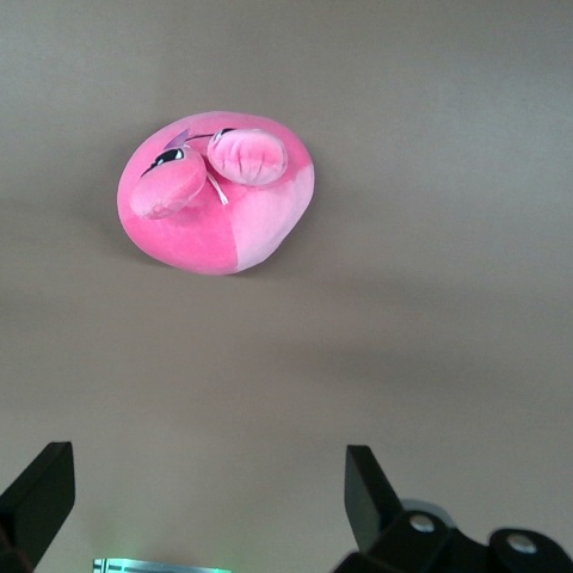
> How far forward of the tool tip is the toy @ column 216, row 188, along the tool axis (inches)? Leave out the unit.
8
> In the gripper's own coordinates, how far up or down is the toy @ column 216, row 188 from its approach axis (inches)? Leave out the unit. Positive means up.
4
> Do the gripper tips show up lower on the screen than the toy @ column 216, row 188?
yes
